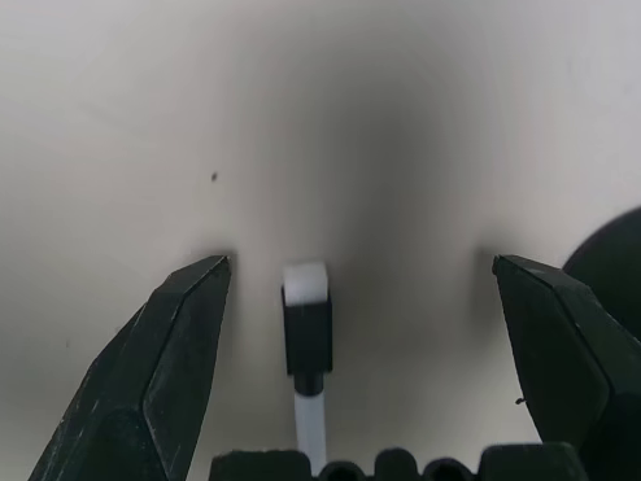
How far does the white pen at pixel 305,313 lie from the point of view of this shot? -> approximately 5 in
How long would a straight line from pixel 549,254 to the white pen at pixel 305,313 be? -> approximately 3 in
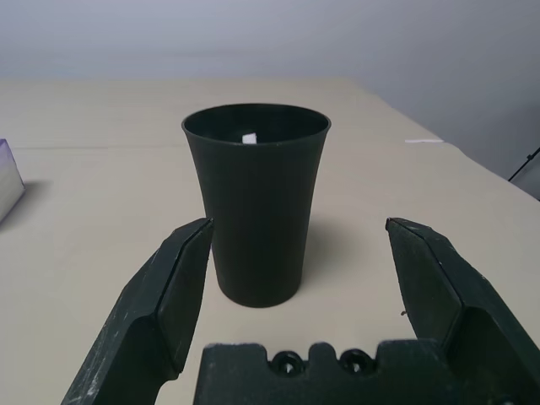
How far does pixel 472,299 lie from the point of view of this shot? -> approximately 3 in
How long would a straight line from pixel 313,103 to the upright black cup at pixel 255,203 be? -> approximately 24 in
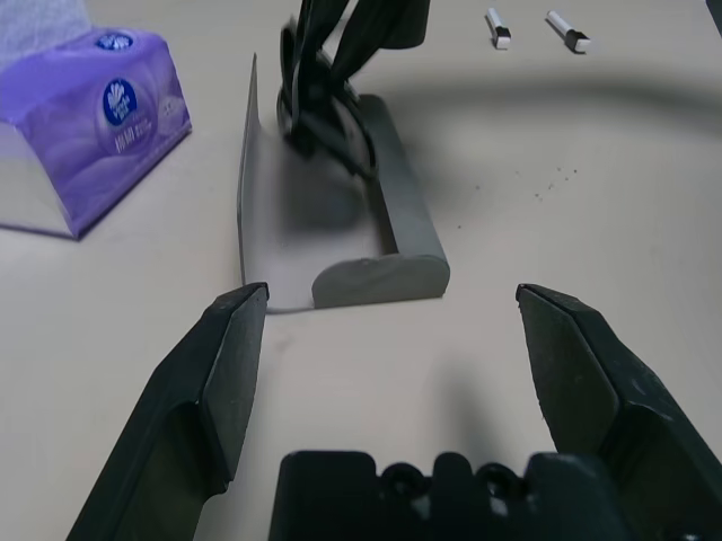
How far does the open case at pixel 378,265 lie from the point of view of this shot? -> approximately 7 in
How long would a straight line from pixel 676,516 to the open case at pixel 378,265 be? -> approximately 5 in
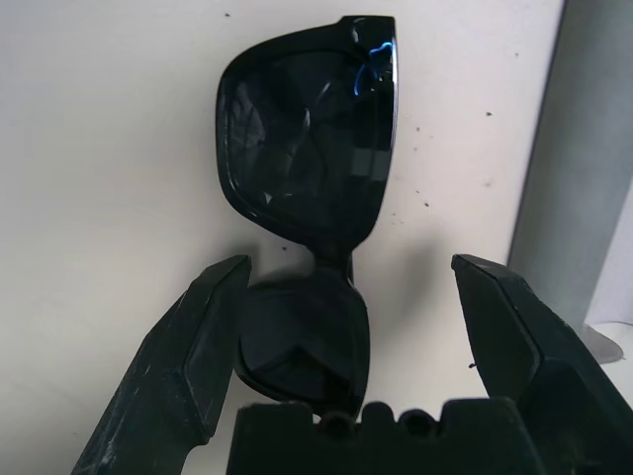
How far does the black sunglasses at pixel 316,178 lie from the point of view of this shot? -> approximately 5 in
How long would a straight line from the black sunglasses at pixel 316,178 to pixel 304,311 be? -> approximately 2 in
